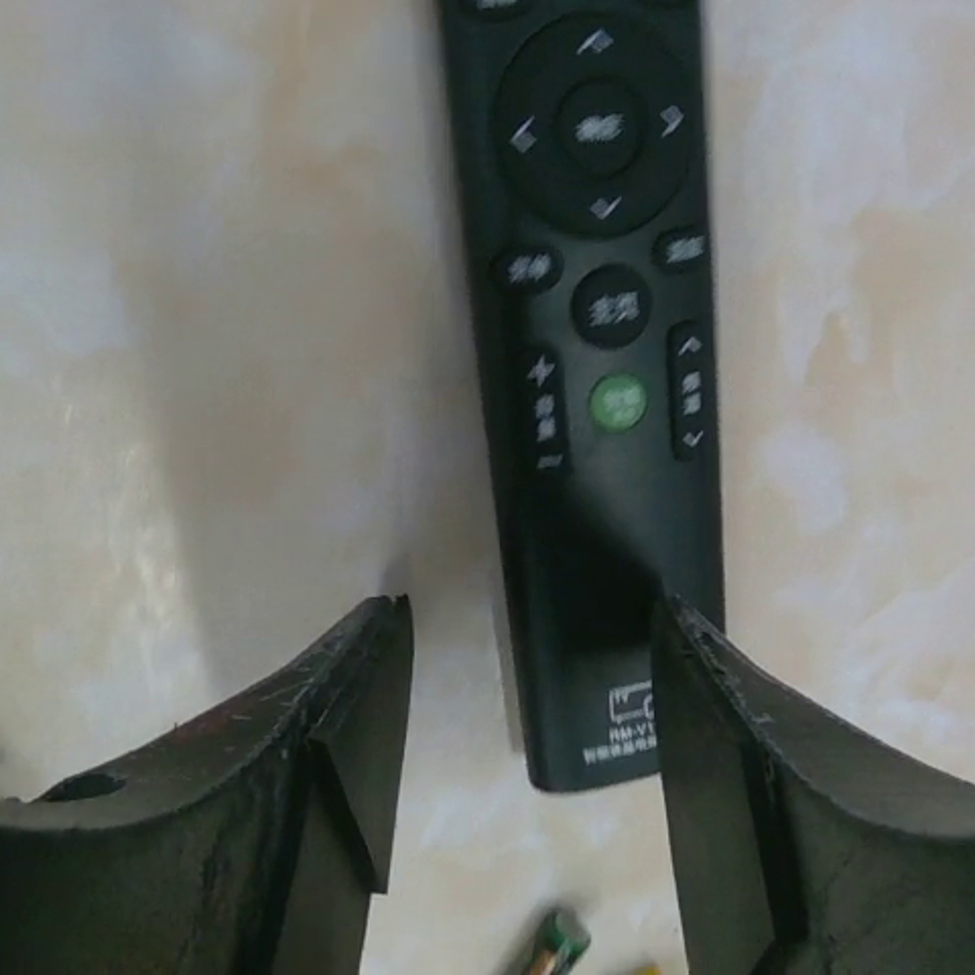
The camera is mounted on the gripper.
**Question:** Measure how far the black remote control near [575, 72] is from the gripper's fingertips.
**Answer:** Estimated at 8 centimeters.

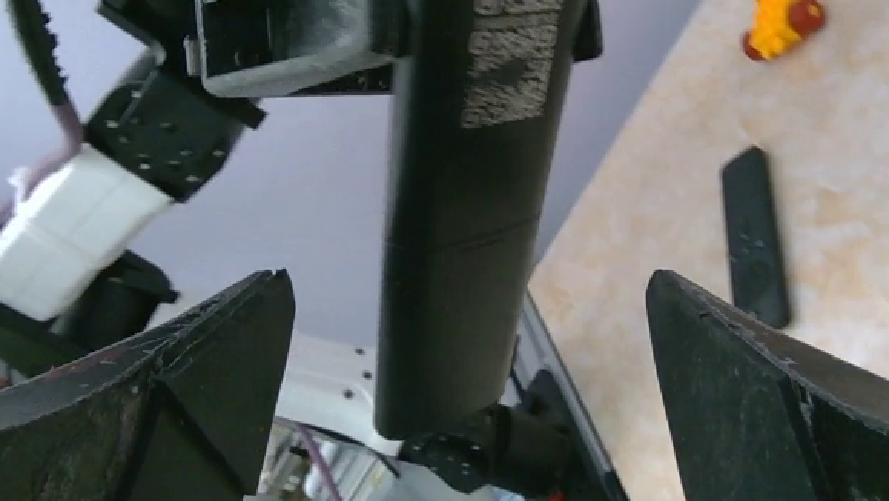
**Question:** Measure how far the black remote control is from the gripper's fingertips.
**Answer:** Estimated at 34 centimeters.

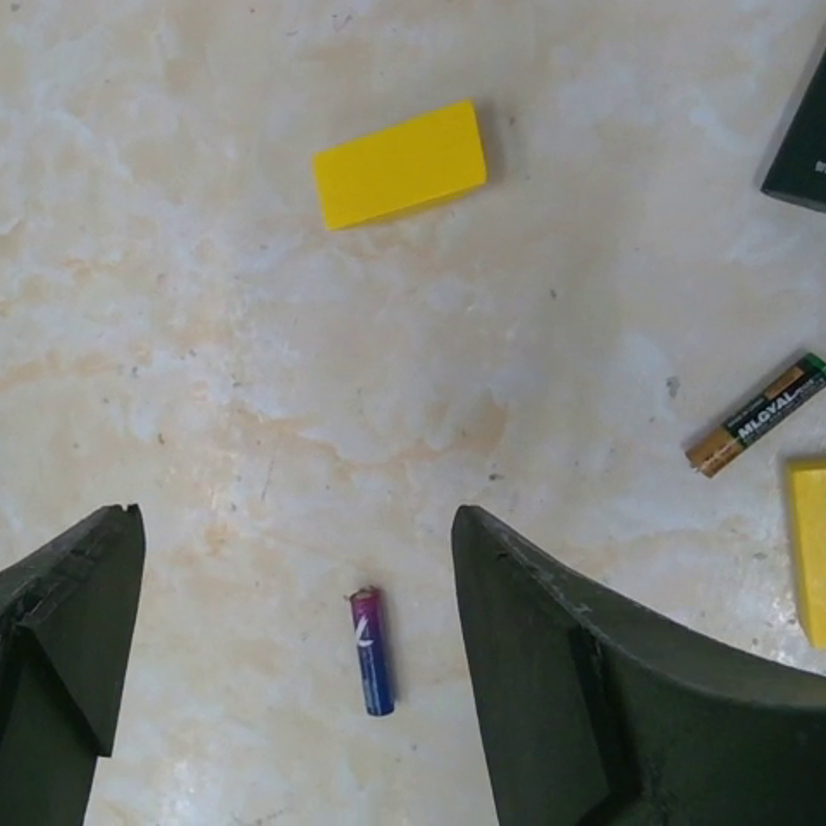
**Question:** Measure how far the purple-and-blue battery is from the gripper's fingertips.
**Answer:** Estimated at 12 centimeters.

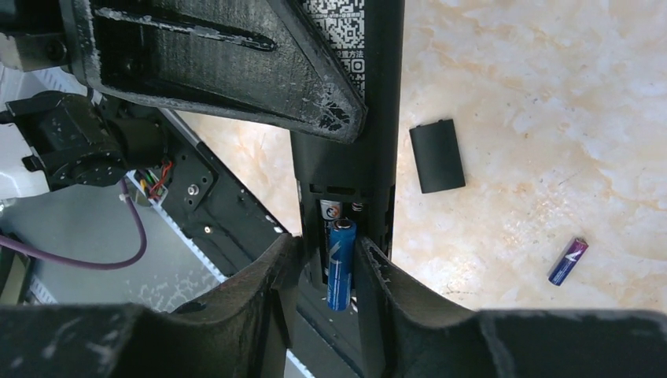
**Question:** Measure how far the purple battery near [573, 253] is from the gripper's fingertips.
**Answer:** Estimated at 25 centimeters.

